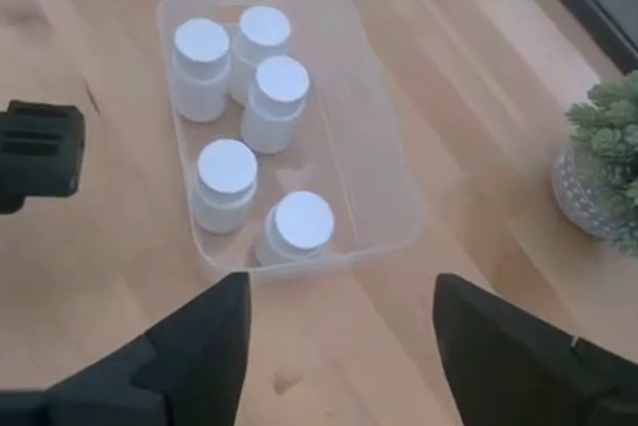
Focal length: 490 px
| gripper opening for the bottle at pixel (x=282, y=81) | 4 centimetres |
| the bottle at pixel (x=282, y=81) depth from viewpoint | 33 centimetres |
